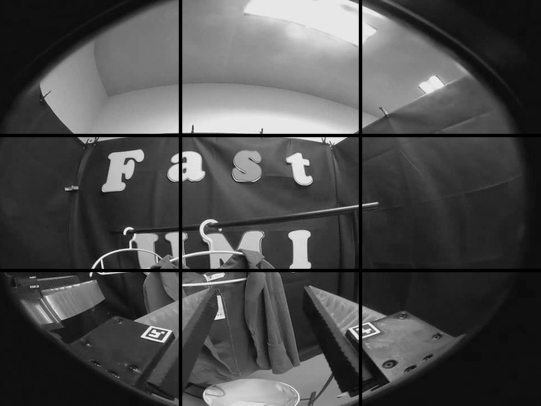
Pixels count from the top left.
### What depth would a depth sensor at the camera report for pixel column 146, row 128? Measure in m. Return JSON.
{"result_m": 1.25}

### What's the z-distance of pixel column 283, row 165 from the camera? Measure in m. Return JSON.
{"result_m": 1.22}

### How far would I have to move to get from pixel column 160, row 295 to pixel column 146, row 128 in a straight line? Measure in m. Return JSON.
{"result_m": 1.66}

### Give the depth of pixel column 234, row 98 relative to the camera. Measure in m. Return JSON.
{"result_m": 1.70}

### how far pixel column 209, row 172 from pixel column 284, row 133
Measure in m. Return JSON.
{"result_m": 0.75}

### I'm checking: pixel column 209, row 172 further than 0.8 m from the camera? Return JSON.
{"result": true}

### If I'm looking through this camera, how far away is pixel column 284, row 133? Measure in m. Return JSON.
{"result_m": 1.38}

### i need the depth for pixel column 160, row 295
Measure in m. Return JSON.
{"result_m": 0.31}

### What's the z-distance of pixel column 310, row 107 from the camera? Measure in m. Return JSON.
{"result_m": 2.08}

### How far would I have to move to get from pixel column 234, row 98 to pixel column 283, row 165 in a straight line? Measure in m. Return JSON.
{"result_m": 1.26}

